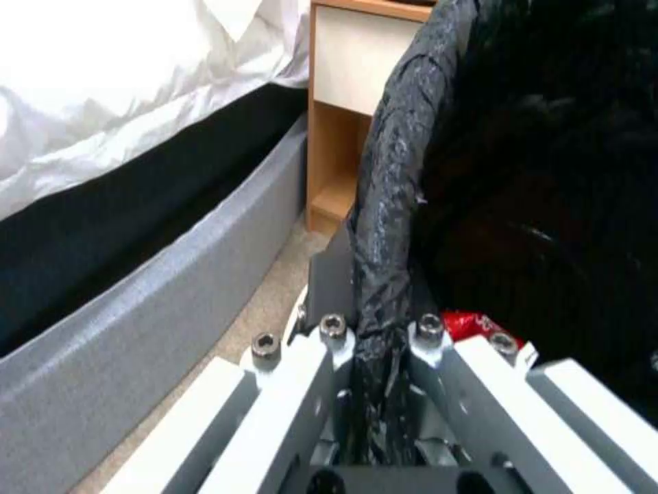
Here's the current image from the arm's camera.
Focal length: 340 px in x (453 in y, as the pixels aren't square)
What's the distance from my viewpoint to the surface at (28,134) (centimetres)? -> 32.3 cm
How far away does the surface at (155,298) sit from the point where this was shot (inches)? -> 19.5 in
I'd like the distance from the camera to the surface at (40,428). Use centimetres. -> 41.4 cm
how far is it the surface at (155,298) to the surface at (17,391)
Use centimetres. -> 16.6 cm
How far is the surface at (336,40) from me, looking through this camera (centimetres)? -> 68.6 cm
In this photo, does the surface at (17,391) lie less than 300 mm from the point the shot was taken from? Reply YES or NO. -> NO
